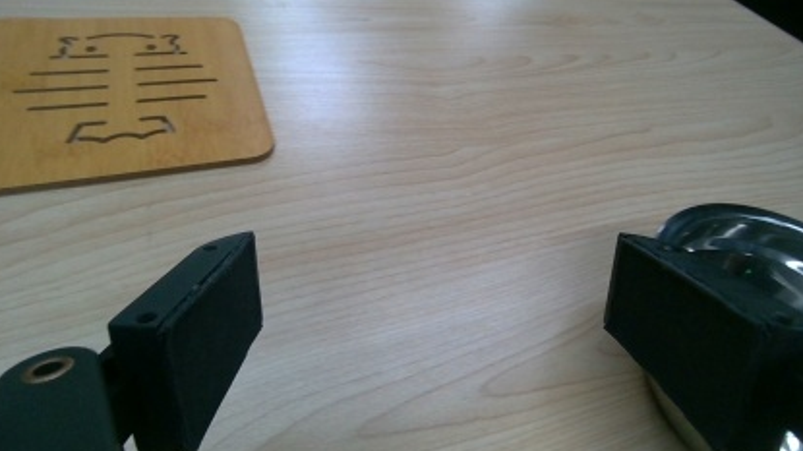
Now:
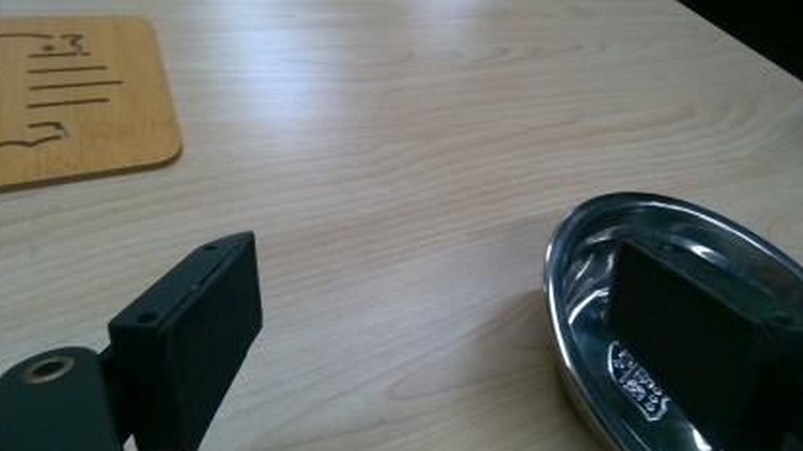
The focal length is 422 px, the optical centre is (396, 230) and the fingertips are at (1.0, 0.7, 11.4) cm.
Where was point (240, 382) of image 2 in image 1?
[342, 370]
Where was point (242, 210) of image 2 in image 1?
[333, 205]
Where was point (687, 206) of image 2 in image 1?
[782, 218]
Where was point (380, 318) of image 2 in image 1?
[471, 316]
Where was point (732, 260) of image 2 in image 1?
out of view
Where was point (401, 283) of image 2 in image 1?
[488, 283]
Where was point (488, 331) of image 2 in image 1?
[575, 335]
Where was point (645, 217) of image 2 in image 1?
[739, 229]
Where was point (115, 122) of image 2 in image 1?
[213, 118]
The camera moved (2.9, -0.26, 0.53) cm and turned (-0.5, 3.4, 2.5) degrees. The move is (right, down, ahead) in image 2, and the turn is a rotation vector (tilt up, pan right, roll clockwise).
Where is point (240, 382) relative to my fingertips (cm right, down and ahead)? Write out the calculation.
In image 1: (342, 370)
Lens distortion: small
With the camera's turn undone = (342, 370) rotated by (0.5, -3.4, -2.5) degrees = (323, 370)
Parallax in x = 323 - 240 = 83 px
Pixels from centre = 323 - 396 = -73 px
Depth = (focal length × move right - pixels from centre × move ahead) / parallax = (422 × 2.9 - (-73) × 0.53) / 83 = (1223.8 - (-38.69)) / 83 = 1262.49 / 83 = 15.2 cm
Right of the camera = (x - centre x) × depth / focal length = (240 - 396) × 15.2 / 422 = -5.6 cm
Down from the camera = (y - centre y) × depth / focal length = (382 - 230) × 15.2 / 422 = 5.5 cm
Offset = (right, down, depth) - fingertips = (-5.6, 5.5, 15.2) - (1.0, 0.7, 11.4) = (-6.6, 4.8, 3.8) cm
Would the fingertips close on that exact spot? no
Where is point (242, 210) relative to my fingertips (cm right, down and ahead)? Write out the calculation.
In image 1: (333, 205)
Lens distortion: small
With the camera's turn undone = (333, 205) rotated by (0.5, -3.4, -2.5) degrees = (306, 204)
Parallax in x = 306 - 242 = 64 px
Pixels from centre = 306 - 396 = -90 px
Depth = (focal length × move right - pixels from centre × move ahead) / parallax = (422 × 2.9 - (-90) × 0.53) / 64 = (1223.8 - (-47.7)) / 64 = 1271.5 / 64 = 19.9 cm
Right of the camera = (x - centre x) × depth / focal length = (242 - 396) × 19.9 / 422 = -7.3 cm
Down from the camera = (y - centre y) × depth / focal length = (210 - 230) × 19.9 / 422 = -0.9 cm
Offset = (right, down, depth) - fingertips = (-7.3, -0.9, 19.9) - (1.0, 0.7, 11.4) = (-8.3, -1.6, 8.5) cm
Would the fingertips close on that exact spot? no
